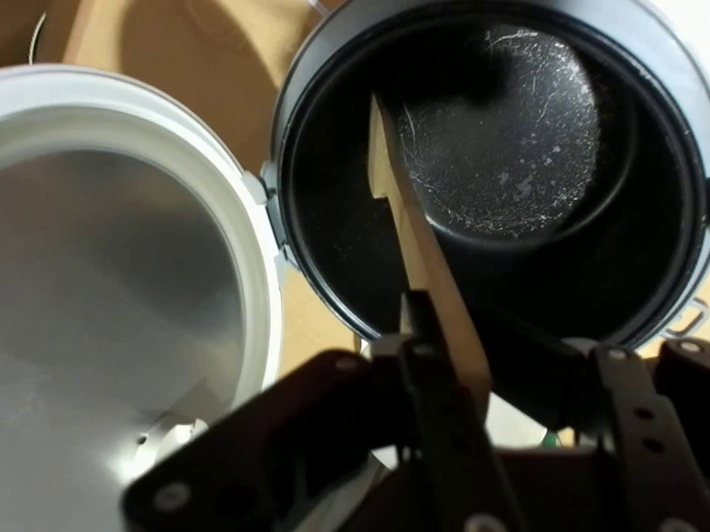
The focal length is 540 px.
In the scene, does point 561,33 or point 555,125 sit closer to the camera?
point 561,33

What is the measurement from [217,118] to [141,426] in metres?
0.401

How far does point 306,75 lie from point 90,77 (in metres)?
0.113

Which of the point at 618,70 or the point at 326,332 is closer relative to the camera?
the point at 618,70

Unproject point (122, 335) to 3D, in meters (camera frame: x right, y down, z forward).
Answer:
(-0.121, 0.036, 0.281)

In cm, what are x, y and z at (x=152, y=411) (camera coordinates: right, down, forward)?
(-11.2, 8.1, 29.9)

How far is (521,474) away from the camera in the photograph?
90mm

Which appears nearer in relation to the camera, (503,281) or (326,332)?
(503,281)

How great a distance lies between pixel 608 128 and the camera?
1.305 feet

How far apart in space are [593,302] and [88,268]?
0.988 ft

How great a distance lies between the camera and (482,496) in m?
0.075

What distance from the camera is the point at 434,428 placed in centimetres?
9.2

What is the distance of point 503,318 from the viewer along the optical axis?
0.146m

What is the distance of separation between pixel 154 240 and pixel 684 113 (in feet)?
0.890

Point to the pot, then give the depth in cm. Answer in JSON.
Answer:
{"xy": [691, 111], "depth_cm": 25.2}

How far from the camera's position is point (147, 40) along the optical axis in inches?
22.94

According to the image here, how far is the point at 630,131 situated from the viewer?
393 millimetres

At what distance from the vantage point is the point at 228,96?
584 mm
